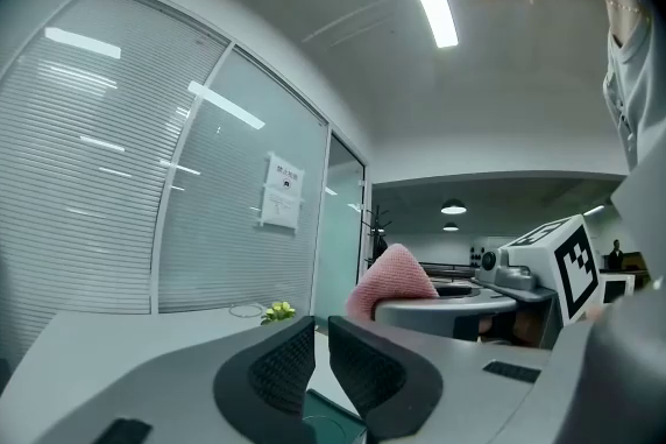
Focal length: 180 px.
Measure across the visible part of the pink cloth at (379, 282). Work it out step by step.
Real size ~ 5.9 cm
Edges: (351, 292), (422, 268)
Apparent size = sqrt((422 - 351)**2 + (292 - 268)**2) = 75 px
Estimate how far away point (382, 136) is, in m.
2.281
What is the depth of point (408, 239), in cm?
340.8
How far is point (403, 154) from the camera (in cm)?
206.8
